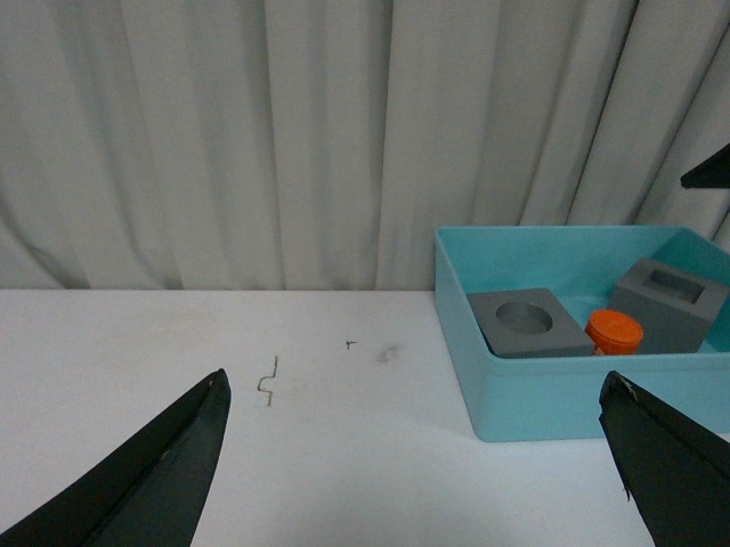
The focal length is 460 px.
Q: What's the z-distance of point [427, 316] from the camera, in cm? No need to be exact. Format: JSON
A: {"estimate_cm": 55}
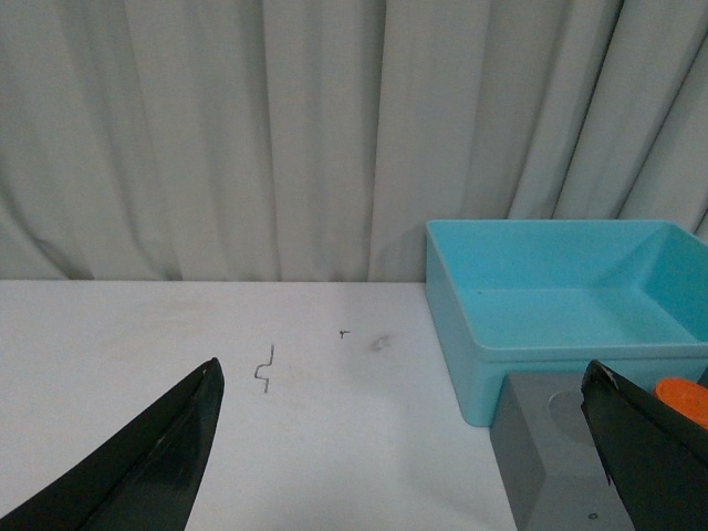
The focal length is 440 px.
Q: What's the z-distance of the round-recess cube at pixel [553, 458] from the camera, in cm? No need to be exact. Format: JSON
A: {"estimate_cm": 28}
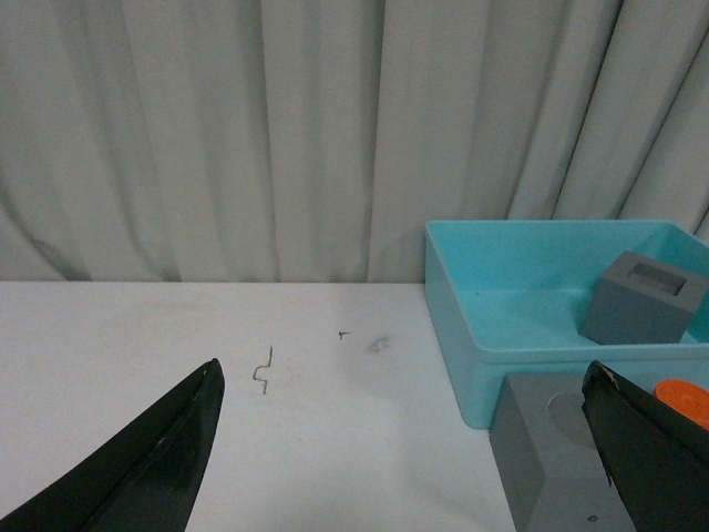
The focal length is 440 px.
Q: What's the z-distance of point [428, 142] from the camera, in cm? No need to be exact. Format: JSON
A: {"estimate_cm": 48}
